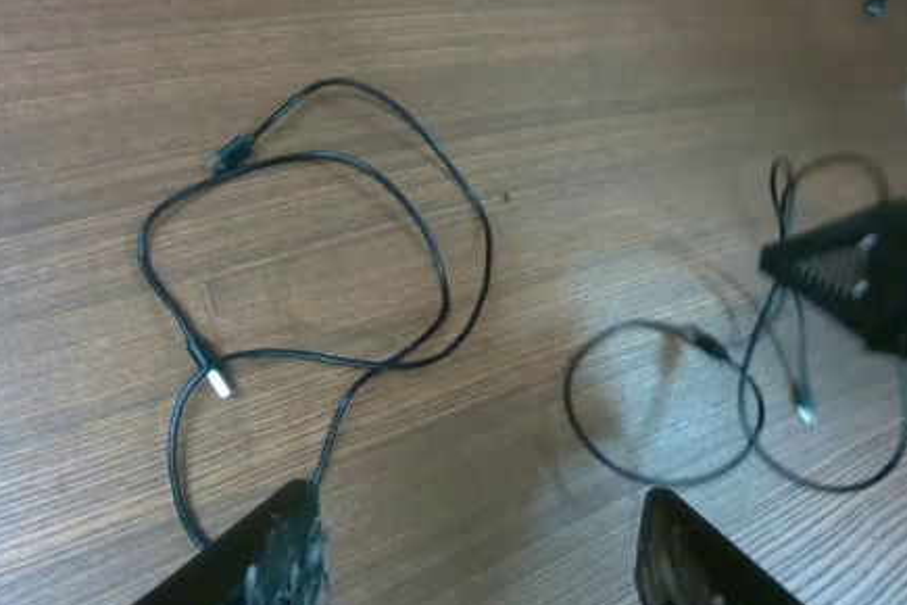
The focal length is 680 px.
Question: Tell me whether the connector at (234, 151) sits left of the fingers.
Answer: yep

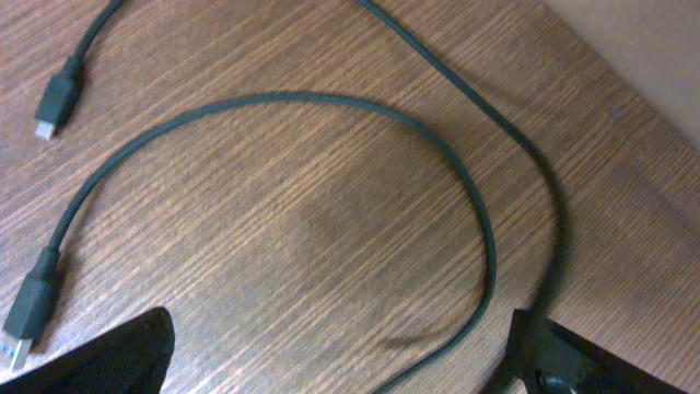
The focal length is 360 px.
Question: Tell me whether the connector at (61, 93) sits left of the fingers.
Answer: yep

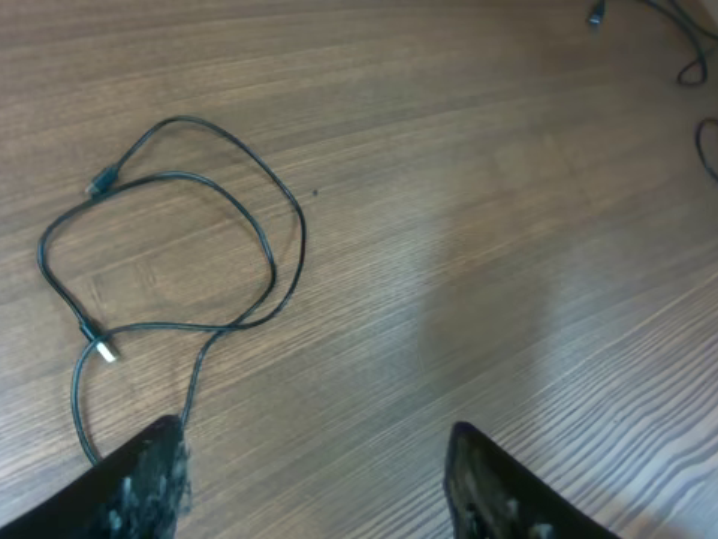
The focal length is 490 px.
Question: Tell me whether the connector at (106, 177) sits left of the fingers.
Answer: yep

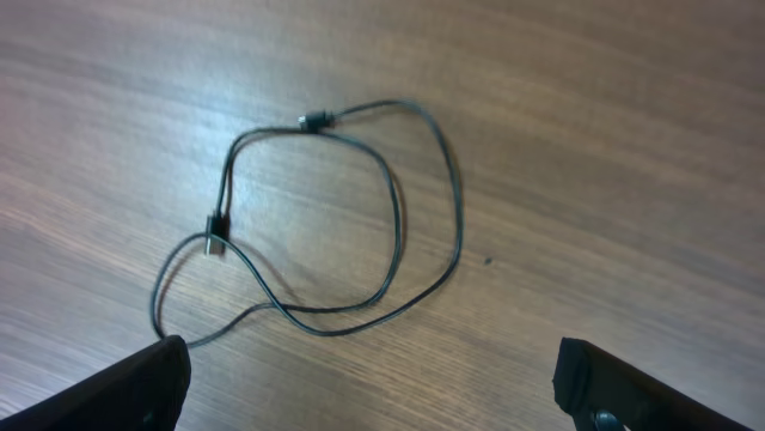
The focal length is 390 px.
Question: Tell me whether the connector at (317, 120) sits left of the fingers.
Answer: yep

